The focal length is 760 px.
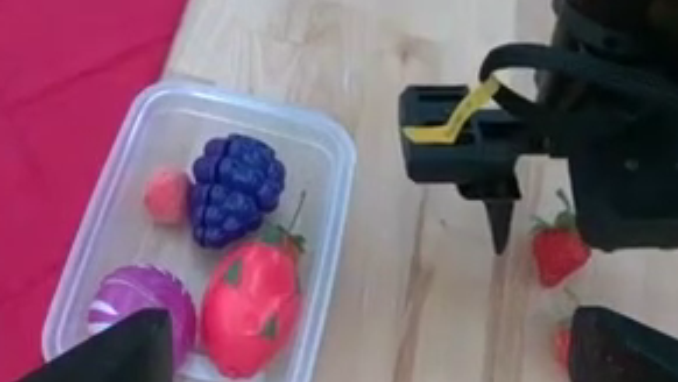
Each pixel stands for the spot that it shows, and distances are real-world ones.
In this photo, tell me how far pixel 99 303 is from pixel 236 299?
0.209 feet

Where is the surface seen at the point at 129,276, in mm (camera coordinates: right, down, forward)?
(-100, 41, 355)

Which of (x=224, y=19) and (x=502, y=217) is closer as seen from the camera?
(x=502, y=217)

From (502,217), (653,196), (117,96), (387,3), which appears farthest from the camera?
(387,3)

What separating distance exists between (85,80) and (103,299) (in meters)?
0.168

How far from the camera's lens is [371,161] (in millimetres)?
467

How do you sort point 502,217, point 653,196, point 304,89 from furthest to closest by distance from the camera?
point 304,89, point 502,217, point 653,196

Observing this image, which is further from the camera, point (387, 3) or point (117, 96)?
point (387, 3)

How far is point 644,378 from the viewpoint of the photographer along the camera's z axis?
0.087 metres

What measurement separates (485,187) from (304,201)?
10.5 centimetres

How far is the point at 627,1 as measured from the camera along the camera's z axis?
294 mm

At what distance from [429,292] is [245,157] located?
13.0cm

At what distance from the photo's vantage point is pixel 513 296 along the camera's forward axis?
438mm

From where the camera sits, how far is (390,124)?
1.586ft

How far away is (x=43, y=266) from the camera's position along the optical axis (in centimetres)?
39.1

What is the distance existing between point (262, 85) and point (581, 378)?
0.396 m

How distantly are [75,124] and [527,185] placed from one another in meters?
0.279

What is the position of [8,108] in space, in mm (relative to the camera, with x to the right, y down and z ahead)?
(-195, -49, 437)

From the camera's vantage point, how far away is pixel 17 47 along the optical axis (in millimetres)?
459

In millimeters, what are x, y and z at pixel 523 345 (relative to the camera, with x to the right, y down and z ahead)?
(103, 87, 424)

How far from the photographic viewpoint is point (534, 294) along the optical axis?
0.441 m

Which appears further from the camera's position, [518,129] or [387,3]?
[387,3]

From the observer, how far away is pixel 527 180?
1.584ft
